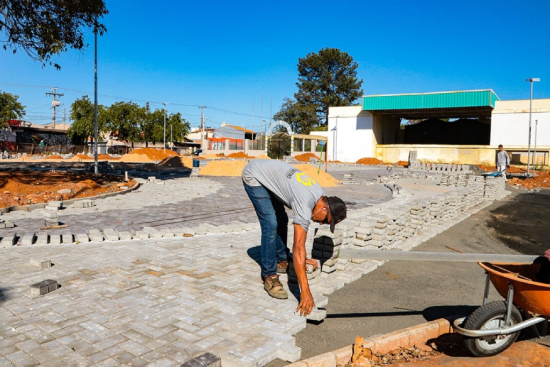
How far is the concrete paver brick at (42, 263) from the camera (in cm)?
512.5
